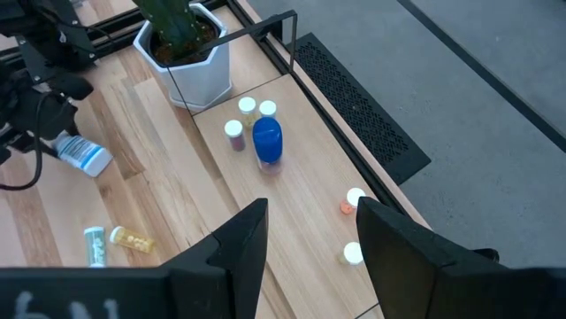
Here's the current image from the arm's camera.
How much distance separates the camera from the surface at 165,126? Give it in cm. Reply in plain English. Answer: The surface at 165,126 appears at a camera distance of 54.7 centimeters.
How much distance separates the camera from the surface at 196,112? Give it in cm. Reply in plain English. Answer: The surface at 196,112 appears at a camera distance of 55.7 centimeters.
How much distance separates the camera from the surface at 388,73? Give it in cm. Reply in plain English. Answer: The surface at 388,73 appears at a camera distance of 167.4 centimeters.
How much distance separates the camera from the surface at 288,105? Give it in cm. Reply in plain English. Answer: The surface at 288,105 appears at a camera distance of 51.7 centimeters.
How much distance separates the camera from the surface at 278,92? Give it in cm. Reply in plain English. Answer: The surface at 278,92 appears at a camera distance of 52.7 centimeters.
